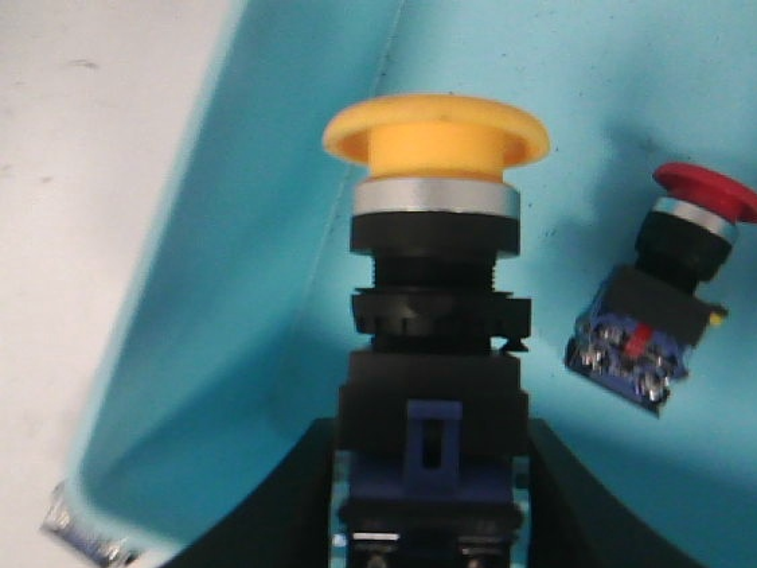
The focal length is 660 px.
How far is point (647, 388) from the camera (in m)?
0.221
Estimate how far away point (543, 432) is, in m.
0.106
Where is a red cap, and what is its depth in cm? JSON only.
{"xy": [689, 182], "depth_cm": 22.1}
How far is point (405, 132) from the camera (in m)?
0.114
